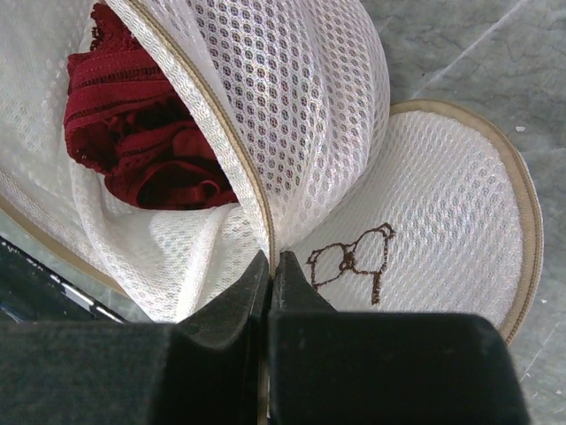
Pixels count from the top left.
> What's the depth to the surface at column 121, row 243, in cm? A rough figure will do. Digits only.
17
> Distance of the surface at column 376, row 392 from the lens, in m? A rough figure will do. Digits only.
0.03
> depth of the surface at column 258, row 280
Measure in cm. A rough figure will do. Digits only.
11
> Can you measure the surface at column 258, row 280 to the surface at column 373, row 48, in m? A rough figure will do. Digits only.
0.13
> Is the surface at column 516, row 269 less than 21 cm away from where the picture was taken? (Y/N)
Y
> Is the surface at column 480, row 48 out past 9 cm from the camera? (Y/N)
Y
